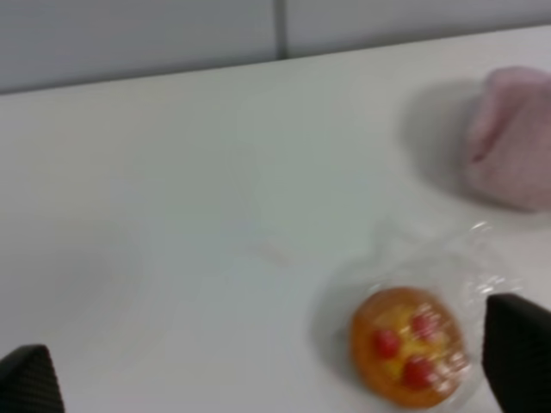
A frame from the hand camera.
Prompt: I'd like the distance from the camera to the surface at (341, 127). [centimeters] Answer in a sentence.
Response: The depth of the surface at (341, 127) is 39.4 cm.

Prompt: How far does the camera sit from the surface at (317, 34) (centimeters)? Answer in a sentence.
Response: The camera's distance to the surface at (317, 34) comes out to 41.9 cm.

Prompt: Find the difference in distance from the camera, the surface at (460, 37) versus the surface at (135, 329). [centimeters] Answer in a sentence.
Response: Along the depth axis, the surface at (460, 37) lies beyond the surface at (135, 329) by 9.1 cm.

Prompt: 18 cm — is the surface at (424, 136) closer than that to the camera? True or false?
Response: false

